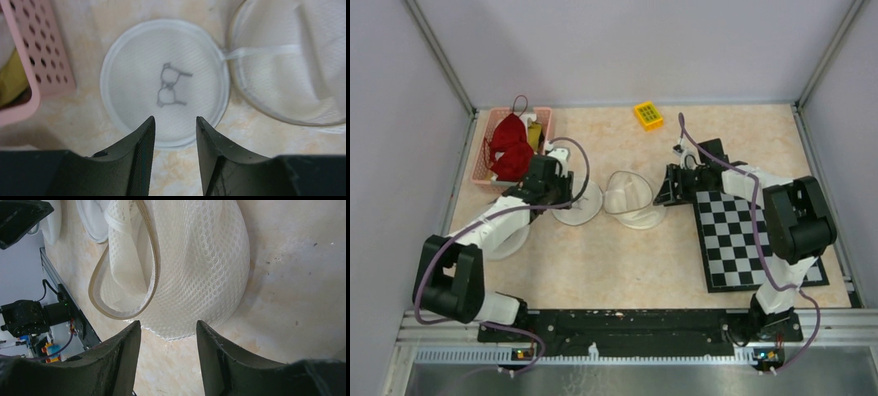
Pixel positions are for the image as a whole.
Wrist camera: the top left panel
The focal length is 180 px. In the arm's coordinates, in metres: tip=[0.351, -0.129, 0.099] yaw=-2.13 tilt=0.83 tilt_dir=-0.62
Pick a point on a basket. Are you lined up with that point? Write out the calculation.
Basket: pixel (44, 53)
Where the gripper would land, going straight down: (171, 111)
Offset right in the picture ≈ -0.123 m
Offset up in the picture ≈ 0.060 m
Picture right, in the arm's axes = (cos(yaw), sin(yaw)) = (cos(-2.13), sin(-2.13)) = (-0.531, -0.848)
Picture up, in the arm's axes = (-sin(yaw), cos(yaw)) = (0.848, -0.531)
Move = offset right × picture right + offset up × picture up = -0.123 × (-0.531, -0.848) + 0.060 × (0.848, -0.531) = (0.116, 0.072) m
Goal = tip + move = (0.351, -0.129) + (0.116, 0.072) = (0.467, -0.057) m
Length of the move = √(0.116² + 0.072²) = 0.137 m
Lined up (within 0.02 m)? 0.137 ≥ 0.02, so no
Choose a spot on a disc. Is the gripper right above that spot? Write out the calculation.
Disc: pixel (165, 49)
Where the gripper would land, going straight down: (171, 111)
Offset right in the picture ≈ -0.007 m
Offset up in the picture ≈ 0.077 m
Picture right, in the arm's axes = (cos(yaw), sin(yaw)) = (cos(-2.13), sin(-2.13)) = (-0.531, -0.848)
Picture up, in the arm's axes = (-sin(yaw), cos(yaw)) = (0.848, -0.531)
Move = offset right × picture right + offset up × picture up = -0.007 × (-0.531, -0.848) + 0.077 × (0.848, -0.531) = (0.069, -0.035) m
Goal = tip + move = (0.351, -0.129) + (0.069, -0.035) = (0.420, -0.164) m
Length of the move = √(0.069² + (-0.035)²) = 0.077 m
Lined up (within 0.02 m)? 0.077 ≥ 0.02, so no
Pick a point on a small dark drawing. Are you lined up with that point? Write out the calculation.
Small dark drawing: pixel (168, 83)
Where the gripper would land, going straight down: (171, 111)
Offset right in the picture ≈ -0.004 m
Offset up in the picture ≈ 0.034 m
Picture right, in the arm's axes = (cos(yaw), sin(yaw)) = (cos(-2.13), sin(-2.13)) = (-0.531, -0.848)
Picture up, in the arm's axes = (-sin(yaw), cos(yaw)) = (0.848, -0.531)
Move = offset right × picture right + offset up × picture up = -0.004 × (-0.531, -0.848) + 0.034 × (0.848, -0.531) = (0.031, -0.015) m
Goal = tip + move = (0.351, -0.129) + (0.031, -0.015) = (0.382, -0.144) m
Length of the move = √(0.031² + (-0.015)²) = 0.034 m
Lined up (within 0.02 m)? 0.034 ≥ 0.02, so no
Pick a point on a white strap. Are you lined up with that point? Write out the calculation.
White strap: pixel (261, 51)
Where the gripper would land, going straight down: (171, 111)
Offset right in the picture ≈ 0.106 m
Offset up in the picture ≈ 0.072 m
Picture right, in the arm's axes = (cos(yaw), sin(yaw)) = (cos(-2.13), sin(-2.13)) = (-0.531, -0.848)
Picture up, in the arm's axes = (-sin(yaw), cos(yaw)) = (0.848, -0.531)
Move = offset right × picture right + offset up × picture up = 0.106 × (-0.531, -0.848) + 0.072 × (0.848, -0.531) = (0.005, -0.128) m
Goal = tip + move = (0.351, -0.129) + (0.005, -0.128) = (0.356, -0.257) m
Length of the move = √(0.005² + (-0.128)²) = 0.128 m
Lined up (within 0.02 m)? 0.128 ≥ 0.02, so no
